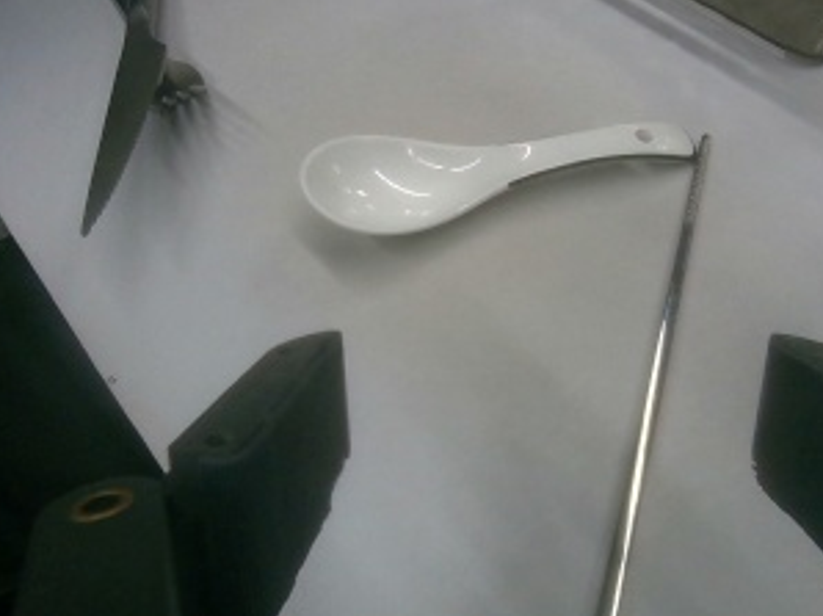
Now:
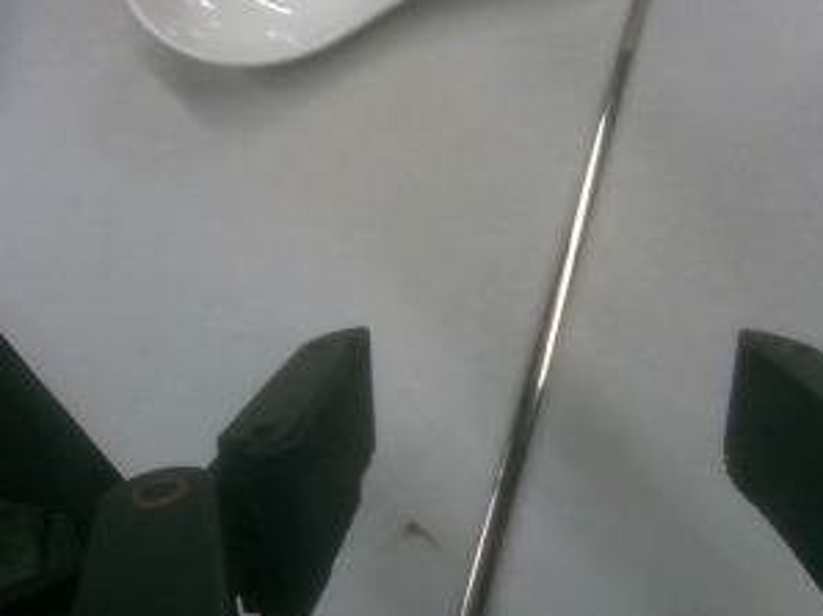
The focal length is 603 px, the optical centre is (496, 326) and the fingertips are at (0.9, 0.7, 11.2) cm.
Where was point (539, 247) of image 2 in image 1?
[624, 385]
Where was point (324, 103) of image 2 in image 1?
[441, 266]
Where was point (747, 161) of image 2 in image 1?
[800, 309]
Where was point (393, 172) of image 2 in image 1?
[496, 320]
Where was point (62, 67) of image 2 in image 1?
[232, 238]
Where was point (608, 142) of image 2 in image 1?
[679, 295]
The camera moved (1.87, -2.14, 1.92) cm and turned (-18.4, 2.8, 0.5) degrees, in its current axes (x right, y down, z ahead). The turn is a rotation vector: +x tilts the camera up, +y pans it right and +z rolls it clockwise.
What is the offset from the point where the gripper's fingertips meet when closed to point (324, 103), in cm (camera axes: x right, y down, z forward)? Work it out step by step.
In image 1: (441, 266)
Lens distortion: small
Without the rotation = (441, 266) rotated by (18.4, -2.8, -0.5) degrees = (403, 56)
Disparity in x = 403 − 324 = 79 px
Pixels from centre = 403 − 496 = -93 px
Depth = (focal length × move right − pixels from centre × move ahead) ÷ disparity = (603 × 1.87 − (-93) × 1.92) ÷ 79 = (1127.61 − (-178.56)) ÷ 79 = 1306.17 ÷ 79 = 16.5 cm
Right of the camera = (x − centre x) × depth ÷ focal length = (324 − 496) × 16.5 ÷ 603 = -4.7 cm
Down from the camera = (y − centre y) × depth ÷ focal length = (103 − 326) × 16.5 ÷ 603 = -6.1 cm
From the fingertips = (right, down, depth) − fingertips = (-4.7, -6.1, 16.5) − (0.9, 0.7, 11.2) = (-5.6, -6.8, 5.3) cm
Would closing now pinch that exact spot? no
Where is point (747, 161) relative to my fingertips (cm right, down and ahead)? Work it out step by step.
In image 1: (800, 309)
Lens distortion: small
Without the rotation = (800, 309) rotated by (18.4, -2.8, -0.5) degrees = (781, 106)
Disparity in y = 106 − 161 = -55 px
Pixels from centre = 106 − 326 = -220 px
Depth = (focal length × move down − pixels from centre × move ahead) ÷ disparity = (603 × (-2.14) − (-220) × 1.92) ÷ (-55) = (-1290.42 − (-422.4)) ÷ (-55) = -868.02 ÷ (-55) = 15.8 cm
Right of the camera = (x − centre x) × depth ÷ focal length = (747 − 496) × 15.8 ÷ 603 = 6.6 cm
Down from the camera = (y − centre y) × depth ÷ focal length = (161 − 326) × 15.8 ÷ 603 = -4.3 cm
From the fingertips = (right, down, depth) − fingertips = (6.6, -4.3, 15.8) − (0.9, 0.7, 11.2) = (5.7, -5.0, 4.6) cm
Would closing now pinch that exact spot? no
